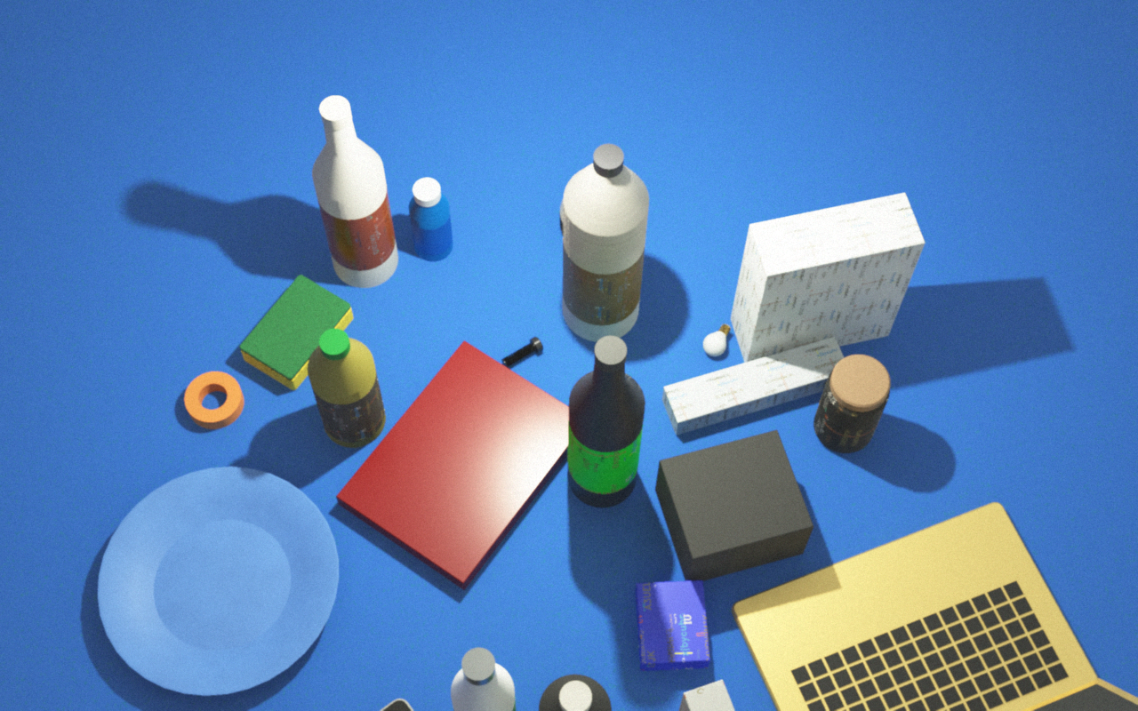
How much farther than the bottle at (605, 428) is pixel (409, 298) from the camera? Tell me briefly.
0.29 m.
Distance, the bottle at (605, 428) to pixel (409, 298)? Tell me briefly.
The distance is about 0.39 m.
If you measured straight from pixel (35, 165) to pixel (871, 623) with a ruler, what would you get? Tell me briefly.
Around 1.11 m.
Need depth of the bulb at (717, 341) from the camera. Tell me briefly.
Maybe 1.82 m.
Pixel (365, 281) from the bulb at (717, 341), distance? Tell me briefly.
0.41 m or so.
